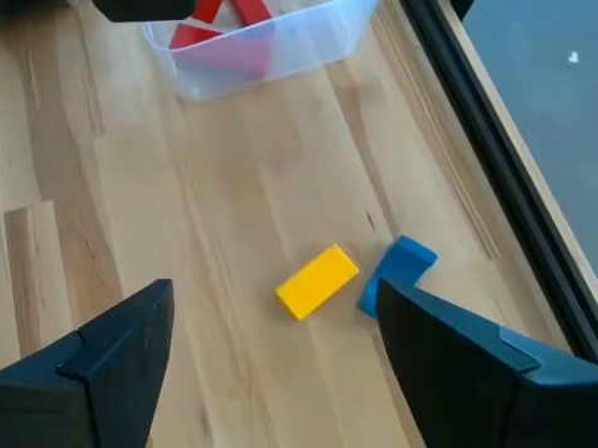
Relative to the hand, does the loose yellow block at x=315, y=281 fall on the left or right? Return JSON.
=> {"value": "right"}
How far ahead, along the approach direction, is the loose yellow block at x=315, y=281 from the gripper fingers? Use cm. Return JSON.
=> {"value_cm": 17.9}
